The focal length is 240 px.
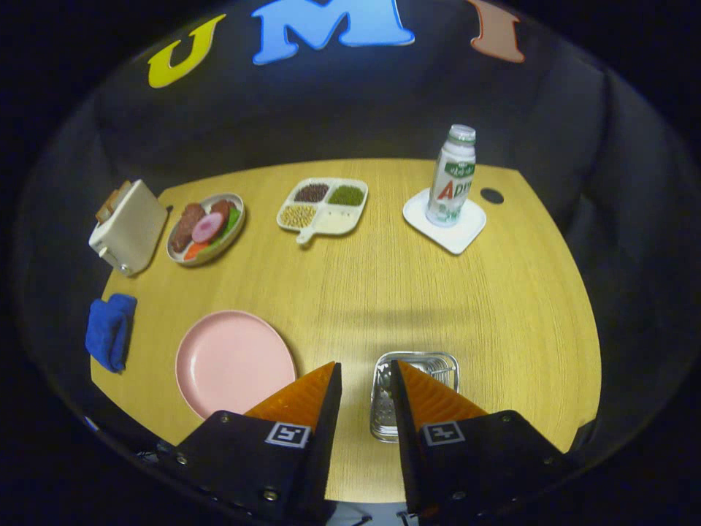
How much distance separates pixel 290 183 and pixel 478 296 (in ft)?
1.590

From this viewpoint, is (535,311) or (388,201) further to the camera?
(388,201)

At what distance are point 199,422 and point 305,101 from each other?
0.741 meters

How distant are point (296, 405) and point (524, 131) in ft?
2.405

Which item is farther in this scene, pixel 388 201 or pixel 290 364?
pixel 388 201

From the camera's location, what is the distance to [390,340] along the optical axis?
0.926ft

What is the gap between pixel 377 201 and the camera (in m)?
0.457

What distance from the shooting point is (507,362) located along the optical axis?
9.17 inches

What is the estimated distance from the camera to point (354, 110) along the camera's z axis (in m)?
0.455

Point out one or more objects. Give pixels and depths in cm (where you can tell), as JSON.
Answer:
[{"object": "blue cloth", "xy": [110, 329]}, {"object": "bottle", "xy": [452, 175], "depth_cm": 29.5}, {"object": "white coaster", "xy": [455, 235], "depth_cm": 37.1}, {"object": "wooden table", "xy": [363, 292], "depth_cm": 33.3}, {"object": "wire cutlery holder", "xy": [433, 364]}, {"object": "cream toaster", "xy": [130, 226]}]

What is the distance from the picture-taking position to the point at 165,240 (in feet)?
1.547

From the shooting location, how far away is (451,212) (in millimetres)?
353

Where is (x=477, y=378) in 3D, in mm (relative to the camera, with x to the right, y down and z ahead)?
(153, 160, 230)

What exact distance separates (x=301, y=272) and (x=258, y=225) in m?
0.170

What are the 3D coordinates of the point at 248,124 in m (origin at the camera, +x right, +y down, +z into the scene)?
(-0.274, -0.416, 0.485)

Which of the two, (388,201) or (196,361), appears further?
(388,201)

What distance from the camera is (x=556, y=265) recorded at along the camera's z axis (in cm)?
31.0

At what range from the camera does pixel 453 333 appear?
27.4cm
